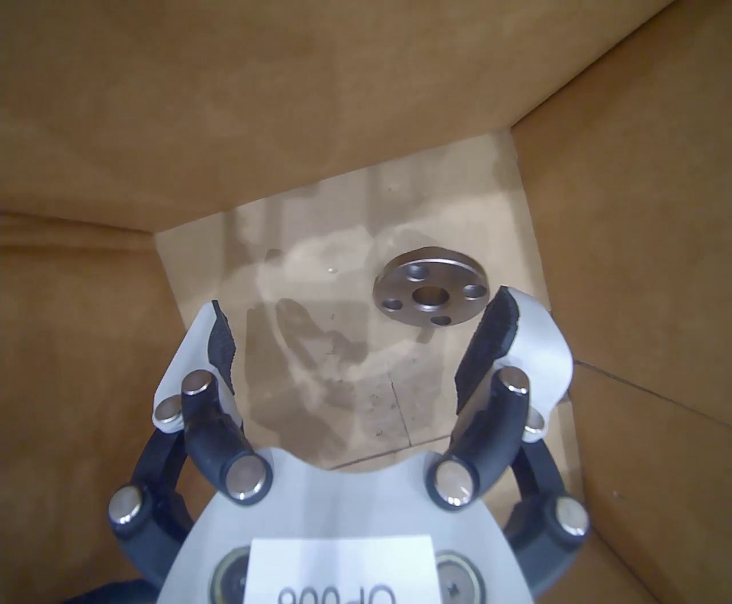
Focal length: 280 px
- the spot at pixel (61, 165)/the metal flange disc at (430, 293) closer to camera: the spot at pixel (61, 165)
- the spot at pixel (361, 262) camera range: 6.5 inches
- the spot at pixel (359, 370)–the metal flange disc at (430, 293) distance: 2.6 inches
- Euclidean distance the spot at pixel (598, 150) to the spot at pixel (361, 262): 4.9 inches
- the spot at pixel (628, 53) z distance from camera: 3.3 inches
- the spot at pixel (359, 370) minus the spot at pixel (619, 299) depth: 2.1 inches
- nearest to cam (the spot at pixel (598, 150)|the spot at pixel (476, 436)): the spot at pixel (476, 436)
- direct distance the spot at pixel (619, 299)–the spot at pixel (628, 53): 3.9 inches
